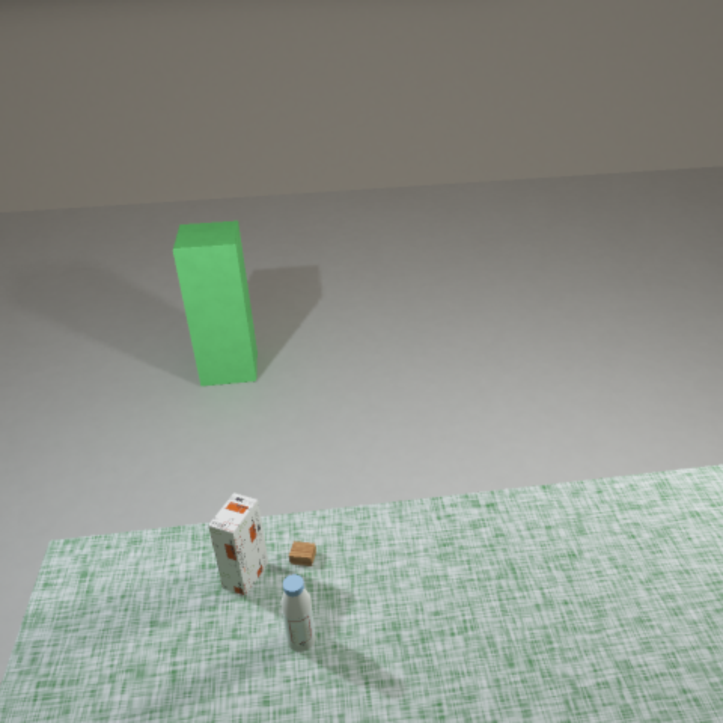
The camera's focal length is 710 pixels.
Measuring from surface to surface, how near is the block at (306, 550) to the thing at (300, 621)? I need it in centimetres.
12.2 centimetres.
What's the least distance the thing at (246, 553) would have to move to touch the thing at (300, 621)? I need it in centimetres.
10.9 centimetres.
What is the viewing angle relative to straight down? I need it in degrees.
56 degrees.
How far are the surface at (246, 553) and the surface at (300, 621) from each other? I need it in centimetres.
16.1 centimetres.
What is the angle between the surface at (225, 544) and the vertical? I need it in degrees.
0 degrees.
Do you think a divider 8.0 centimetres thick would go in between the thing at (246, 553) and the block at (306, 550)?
No.
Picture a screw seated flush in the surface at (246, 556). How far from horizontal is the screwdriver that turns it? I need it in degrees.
1 degree.
